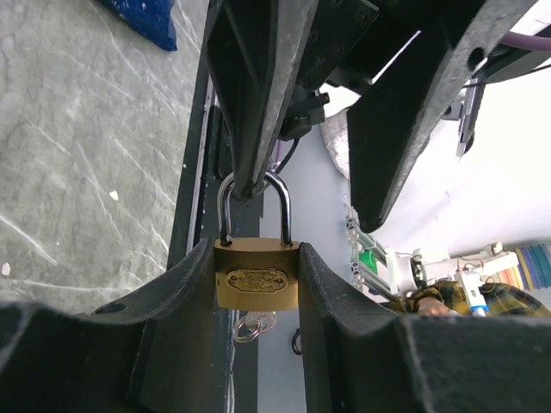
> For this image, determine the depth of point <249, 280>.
145 mm.
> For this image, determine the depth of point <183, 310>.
83 mm.
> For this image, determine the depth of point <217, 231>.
425 mm.
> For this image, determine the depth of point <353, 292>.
89 mm.
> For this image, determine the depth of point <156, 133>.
379 mm.
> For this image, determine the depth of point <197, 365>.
98 mm.
